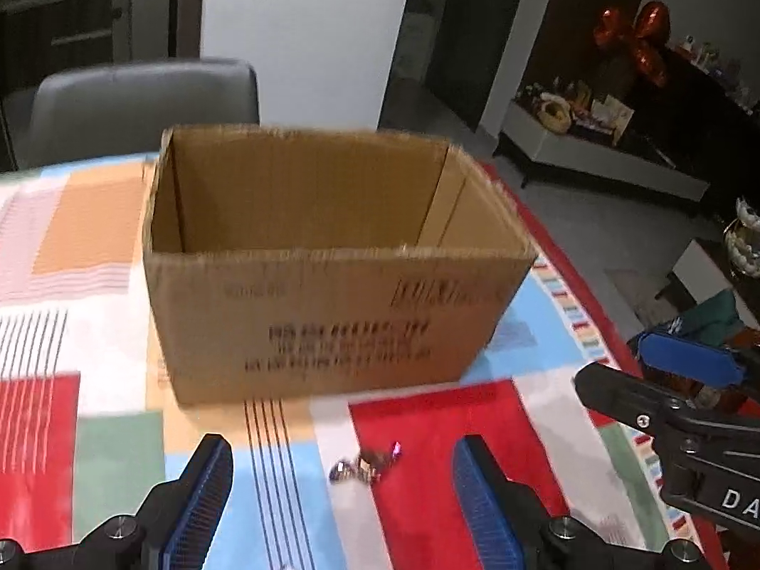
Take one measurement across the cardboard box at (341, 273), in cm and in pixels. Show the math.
Real span ≈ 19.9 cm
Edge pixels: (331, 133), (350, 392)
Apparent span = √((350 - 331)² + (392 - 133)²) = 260 px
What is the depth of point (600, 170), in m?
2.158
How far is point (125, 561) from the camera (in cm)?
6.8
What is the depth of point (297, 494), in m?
0.285
